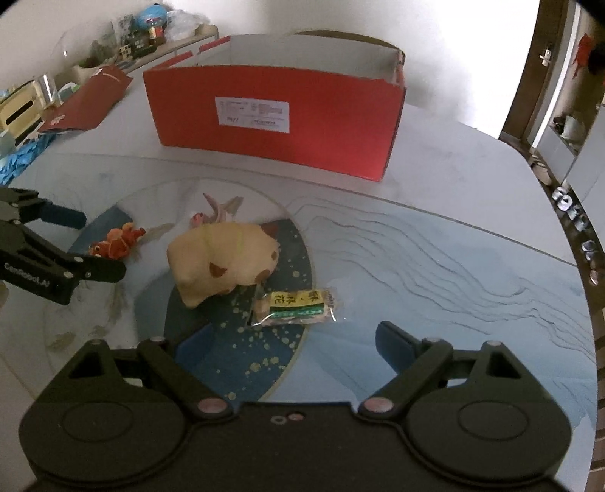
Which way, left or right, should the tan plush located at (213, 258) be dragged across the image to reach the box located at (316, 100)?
right

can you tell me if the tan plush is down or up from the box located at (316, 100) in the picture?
down

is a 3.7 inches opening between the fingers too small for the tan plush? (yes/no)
no

